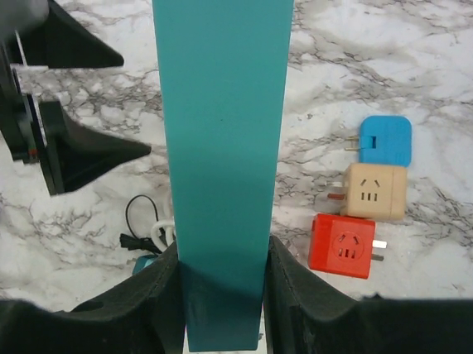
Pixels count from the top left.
Input: Sorting items by how far they are from the camera, farthest first, does the long teal power strip come after the plug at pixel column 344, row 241?
Output: yes
Input: Suppose a robot must pull the plug, not push it, so it ends up further off-centre in the image. Which side of the plug should the gripper hold, left or right?
Output: right
Input: If the image is turned a quarter turn clockwise, does the plug end up lower or higher than the long teal power strip?
Output: lower
Input: For an observer way out past the long teal power strip and the plug, facing the camera, which would be the background object, the plug or the long teal power strip?
Output: the long teal power strip
